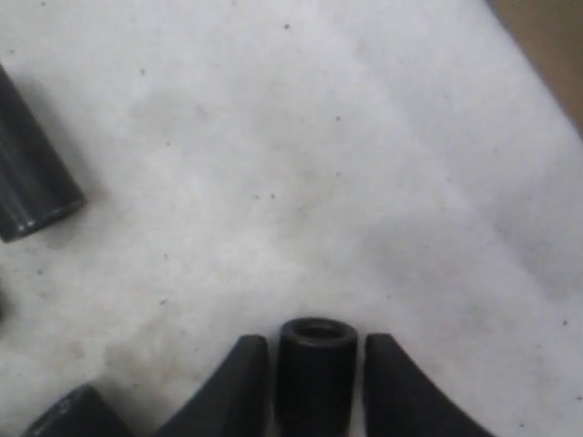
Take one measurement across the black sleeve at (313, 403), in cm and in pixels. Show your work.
Physical size ≈ 1.7 cm
Endpoints: (273, 399), (351, 407)
Size in the image = √((351 - 273)² + (407 - 399)²) = 78 px
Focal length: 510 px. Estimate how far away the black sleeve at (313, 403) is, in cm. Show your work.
Distance = focal length · physical size / size in the image = 510 · 1.7 / 78 = 11.1 cm
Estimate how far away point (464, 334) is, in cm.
12.9
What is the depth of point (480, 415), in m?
0.133
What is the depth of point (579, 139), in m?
0.123
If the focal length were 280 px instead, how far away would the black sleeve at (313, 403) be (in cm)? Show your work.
Distance = focal length · physical size / size in the image = 280 · 1.7 / 78 = 6.1 cm
